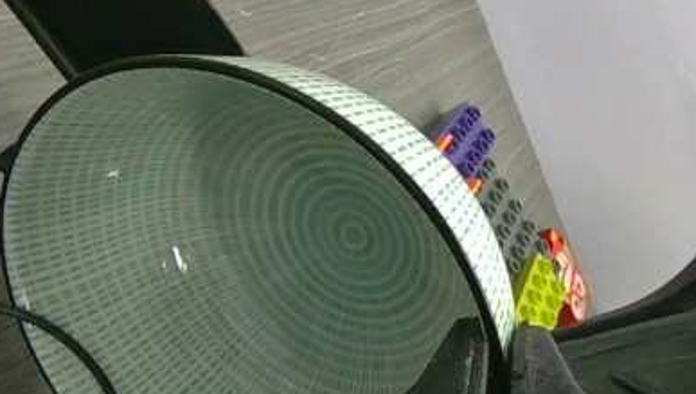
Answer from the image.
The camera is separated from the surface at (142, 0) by 18.9 centimeters.
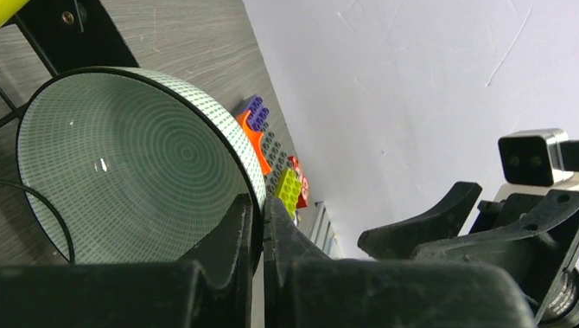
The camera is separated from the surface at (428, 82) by 58.6 centimeters.
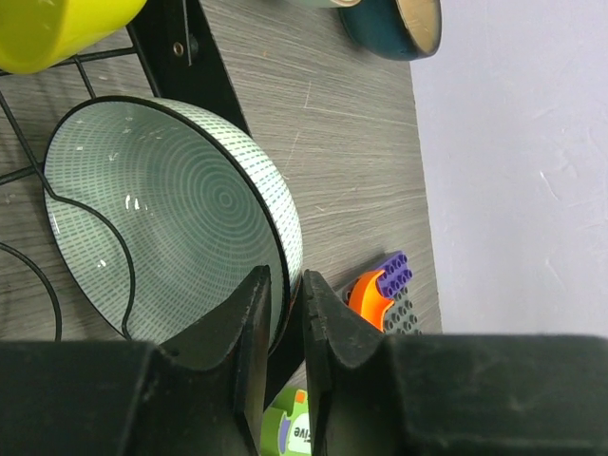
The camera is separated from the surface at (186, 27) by 16.9 centimeters.
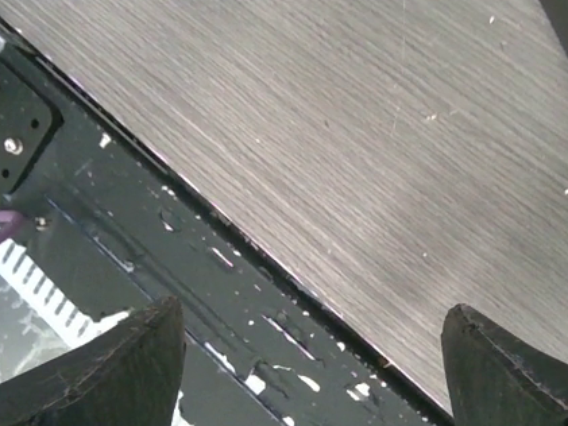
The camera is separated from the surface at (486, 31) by 29.6 centimeters.
